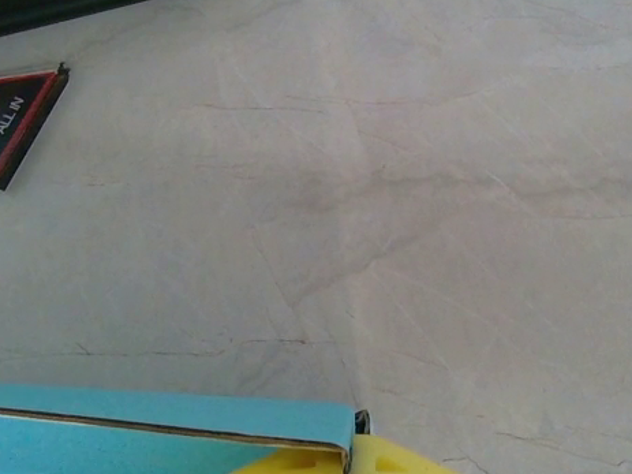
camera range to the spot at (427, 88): 0.260 m
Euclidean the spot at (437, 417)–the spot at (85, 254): 0.174 m
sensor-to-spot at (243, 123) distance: 0.264 m
